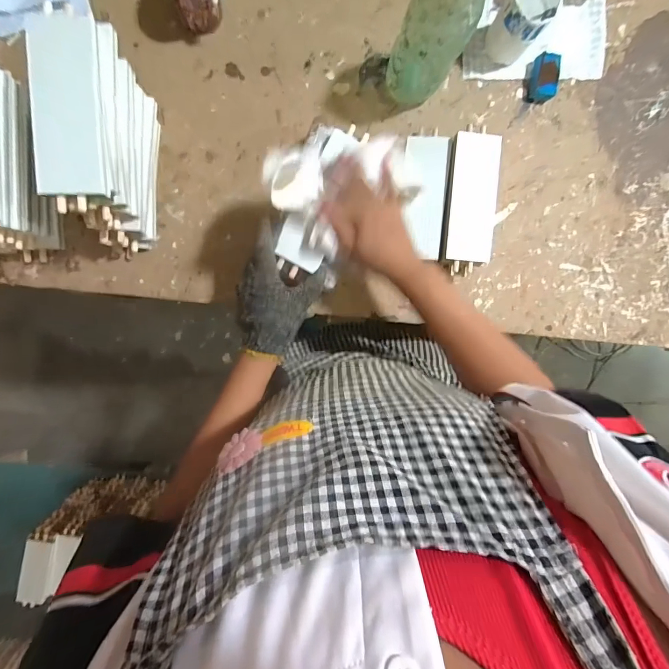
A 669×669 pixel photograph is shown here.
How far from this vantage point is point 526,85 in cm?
56.6

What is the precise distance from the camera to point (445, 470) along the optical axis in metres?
0.23

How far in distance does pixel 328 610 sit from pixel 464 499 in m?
0.09

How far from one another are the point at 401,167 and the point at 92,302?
1.18 meters

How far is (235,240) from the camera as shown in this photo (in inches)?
21.21

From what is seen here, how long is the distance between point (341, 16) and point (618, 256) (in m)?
0.57

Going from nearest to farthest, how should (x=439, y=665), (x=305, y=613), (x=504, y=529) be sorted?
(x=439, y=665) < (x=305, y=613) < (x=504, y=529)

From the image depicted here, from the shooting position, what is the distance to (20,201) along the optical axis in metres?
0.44

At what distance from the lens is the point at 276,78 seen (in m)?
0.53

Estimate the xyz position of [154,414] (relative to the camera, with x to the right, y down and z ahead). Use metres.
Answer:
(-0.696, 0.309, 1.420)

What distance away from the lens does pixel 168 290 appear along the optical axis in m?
0.53

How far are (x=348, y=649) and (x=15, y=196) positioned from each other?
1.834ft

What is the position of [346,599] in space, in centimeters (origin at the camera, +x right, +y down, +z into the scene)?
(0.6, 12.3, 17.0)

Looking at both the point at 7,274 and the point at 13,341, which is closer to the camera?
the point at 7,274

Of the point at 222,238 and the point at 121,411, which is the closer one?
the point at 222,238

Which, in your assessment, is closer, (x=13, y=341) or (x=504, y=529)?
(x=504, y=529)

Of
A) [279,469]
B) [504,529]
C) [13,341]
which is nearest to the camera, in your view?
[504,529]

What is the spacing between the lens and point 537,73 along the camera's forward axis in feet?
1.82

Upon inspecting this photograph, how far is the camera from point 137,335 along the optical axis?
1.32 metres

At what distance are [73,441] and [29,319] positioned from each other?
0.46 m

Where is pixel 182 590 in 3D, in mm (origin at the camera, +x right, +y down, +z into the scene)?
(-83, 140, 201)

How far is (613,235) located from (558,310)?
0.519 feet

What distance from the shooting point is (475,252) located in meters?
0.53
